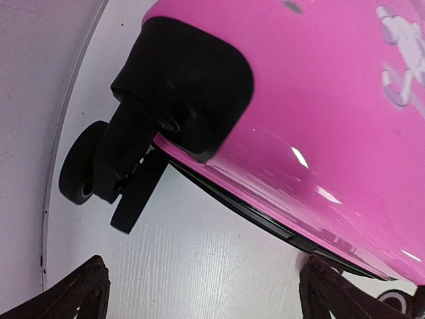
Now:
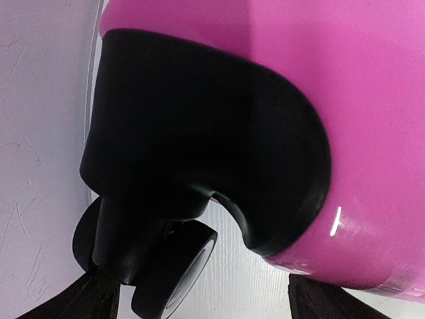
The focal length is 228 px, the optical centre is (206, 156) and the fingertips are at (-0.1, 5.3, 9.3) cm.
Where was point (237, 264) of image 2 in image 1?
[179, 253]
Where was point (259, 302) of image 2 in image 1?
[197, 296]
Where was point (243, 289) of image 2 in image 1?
[183, 281]
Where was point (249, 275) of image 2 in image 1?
[189, 267]
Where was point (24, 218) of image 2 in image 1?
out of view
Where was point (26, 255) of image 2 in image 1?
out of view
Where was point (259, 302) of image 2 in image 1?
[197, 297]
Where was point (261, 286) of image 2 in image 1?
[200, 280]
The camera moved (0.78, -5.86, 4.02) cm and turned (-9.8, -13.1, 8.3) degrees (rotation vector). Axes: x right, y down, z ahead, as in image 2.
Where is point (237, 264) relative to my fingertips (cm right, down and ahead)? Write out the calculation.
In image 1: (179, 253)
Lens distortion: large, but it has little effect on this depth
Without the rotation = (179, 253) rotated by (9.8, 13.1, -8.3) degrees = (242, 209)
Shift in y = 209 − 264 = -55 px
Pixels from centre = 209 − 156 = 53 px
Depth = (focal length × move down − pixels from centre × move ahead) ÷ shift = (228 × (-5.86) − 53 × 4.02) ÷ (-55) = (-1336.08 − 213.06) ÷ (-55) = -1549.14 ÷ (-55) = 28.2 cm
Right of the camera ≈ 4.1 cm
Down from the camera ≈ 14.6 cm
From the fingertips = (right, down, depth) − fingertips = (4.1, 14.6, 28.2) − (-0.1, 5.3, 9.3) = (4.2, 9.3, 18.9) cm
Would closing now pinch that exact spot? no
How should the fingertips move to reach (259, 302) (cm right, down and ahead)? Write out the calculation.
In image 1: (197, 296)
Lens distortion: too large to triangulate
Estimated depth ≈ 27.5 cm
Right of the camera ≈ 7.5 cm
Down from the camera ≈ 21.0 cm
From the fingertips = (right, down, depth) − fingertips = (7.5, 21.0, 27.5) − (-0.1, 5.3, 9.3) = (7.6, 15.7, 18.2) cm
Would closing now pinch that exact spot? no
